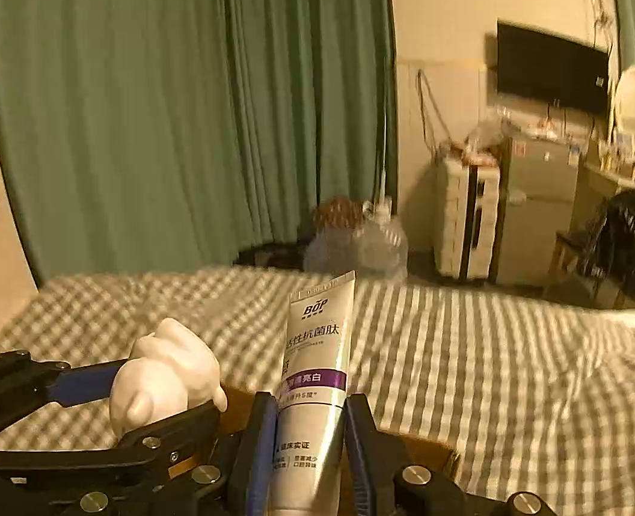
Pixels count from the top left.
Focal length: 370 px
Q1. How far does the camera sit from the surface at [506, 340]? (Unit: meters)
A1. That's 0.356 meters.

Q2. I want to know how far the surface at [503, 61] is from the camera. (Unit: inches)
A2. The depth is 63.4 inches.

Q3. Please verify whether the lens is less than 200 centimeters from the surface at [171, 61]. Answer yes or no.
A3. Yes.

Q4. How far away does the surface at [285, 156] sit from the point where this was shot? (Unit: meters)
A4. 2.161 meters from the camera.

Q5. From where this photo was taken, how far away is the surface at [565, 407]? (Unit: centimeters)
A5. Roughly 26.7 centimeters.

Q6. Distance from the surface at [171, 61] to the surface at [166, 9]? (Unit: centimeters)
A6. My estimate is 25.3 centimeters.

